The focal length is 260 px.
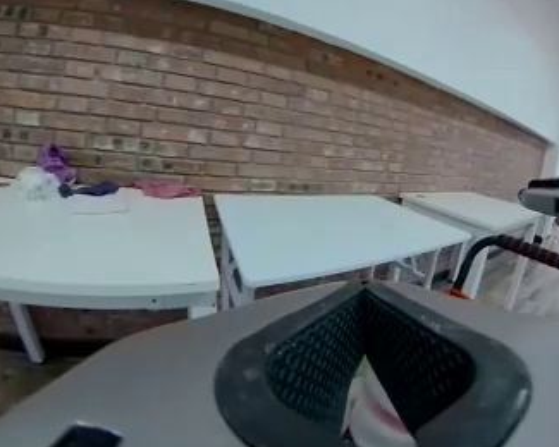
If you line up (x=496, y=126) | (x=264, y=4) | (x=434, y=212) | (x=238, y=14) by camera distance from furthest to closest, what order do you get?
(x=496, y=126)
(x=434, y=212)
(x=238, y=14)
(x=264, y=4)

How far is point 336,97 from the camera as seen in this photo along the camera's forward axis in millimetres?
1042

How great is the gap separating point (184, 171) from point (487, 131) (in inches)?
81.82

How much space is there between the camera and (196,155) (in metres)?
0.967

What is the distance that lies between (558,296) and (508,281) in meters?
0.457

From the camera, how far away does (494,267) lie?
197.6 cm

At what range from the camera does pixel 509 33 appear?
1076mm

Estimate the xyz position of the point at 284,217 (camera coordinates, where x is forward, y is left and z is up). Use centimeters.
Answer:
(87.3, -1.6, 1.9)

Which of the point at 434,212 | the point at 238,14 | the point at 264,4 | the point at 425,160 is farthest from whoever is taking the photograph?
the point at 425,160

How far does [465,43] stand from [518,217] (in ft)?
3.521

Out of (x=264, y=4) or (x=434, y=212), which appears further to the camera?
(x=434, y=212)

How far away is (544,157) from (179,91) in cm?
393.5

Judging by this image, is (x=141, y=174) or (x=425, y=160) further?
(x=425, y=160)

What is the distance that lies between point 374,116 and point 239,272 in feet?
3.302

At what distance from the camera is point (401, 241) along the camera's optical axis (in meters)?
0.735

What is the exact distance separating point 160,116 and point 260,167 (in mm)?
420

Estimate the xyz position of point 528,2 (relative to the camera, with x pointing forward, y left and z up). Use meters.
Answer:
(1.024, -2.087, 1.874)

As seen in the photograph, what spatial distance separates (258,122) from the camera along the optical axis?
0.990 m

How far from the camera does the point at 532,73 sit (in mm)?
1317

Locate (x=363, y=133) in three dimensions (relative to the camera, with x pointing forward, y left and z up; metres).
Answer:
(1.151, -0.395, 0.431)

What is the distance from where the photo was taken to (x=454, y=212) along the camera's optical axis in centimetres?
103.8

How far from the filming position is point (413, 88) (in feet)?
3.766

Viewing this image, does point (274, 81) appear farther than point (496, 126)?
No
